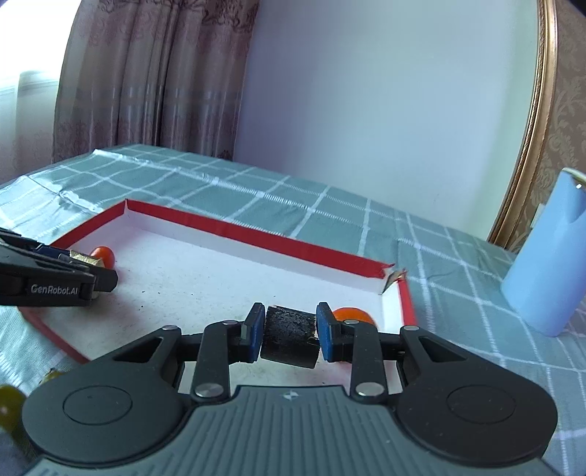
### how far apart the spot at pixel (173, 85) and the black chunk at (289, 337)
1.100 m

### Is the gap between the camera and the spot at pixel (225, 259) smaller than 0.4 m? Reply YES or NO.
YES

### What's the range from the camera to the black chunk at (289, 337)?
0.129 m

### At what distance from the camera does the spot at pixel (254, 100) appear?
1.186 m

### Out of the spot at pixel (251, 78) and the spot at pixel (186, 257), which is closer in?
the spot at pixel (186, 257)

